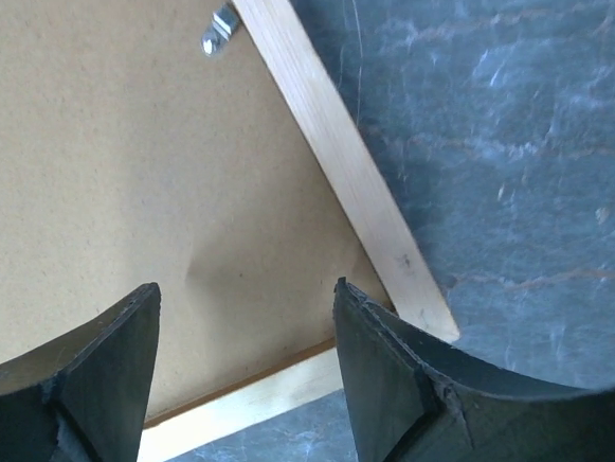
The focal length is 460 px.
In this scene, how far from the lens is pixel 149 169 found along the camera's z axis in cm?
16.2

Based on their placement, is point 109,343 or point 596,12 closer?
point 109,343

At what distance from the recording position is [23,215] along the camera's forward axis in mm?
165

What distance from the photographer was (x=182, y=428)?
17.0cm

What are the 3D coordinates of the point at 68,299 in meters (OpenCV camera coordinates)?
(-0.095, 0.027, 0.170)

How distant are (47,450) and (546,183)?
16.3cm

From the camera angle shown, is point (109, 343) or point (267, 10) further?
point (267, 10)

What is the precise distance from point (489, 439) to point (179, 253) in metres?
0.131

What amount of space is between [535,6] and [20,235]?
197 millimetres

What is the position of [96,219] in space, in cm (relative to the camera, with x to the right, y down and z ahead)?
(-7.9, -0.4, 16.4)

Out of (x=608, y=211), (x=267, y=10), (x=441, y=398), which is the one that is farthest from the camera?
(x=608, y=211)

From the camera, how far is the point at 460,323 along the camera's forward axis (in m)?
0.175

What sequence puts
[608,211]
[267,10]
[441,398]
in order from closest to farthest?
[441,398]
[267,10]
[608,211]

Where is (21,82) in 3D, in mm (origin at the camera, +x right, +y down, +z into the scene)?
(-105, -55, 157)

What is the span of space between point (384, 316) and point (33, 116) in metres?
0.143

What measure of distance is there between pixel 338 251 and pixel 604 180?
0.296 feet

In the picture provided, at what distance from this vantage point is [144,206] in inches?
6.43

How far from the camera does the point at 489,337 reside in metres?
0.176

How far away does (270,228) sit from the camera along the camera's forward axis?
0.168 m

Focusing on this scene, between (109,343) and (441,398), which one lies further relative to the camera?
(109,343)

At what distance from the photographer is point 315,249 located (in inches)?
6.73

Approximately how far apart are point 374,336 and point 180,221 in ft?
0.299

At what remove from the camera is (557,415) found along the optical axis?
47 mm
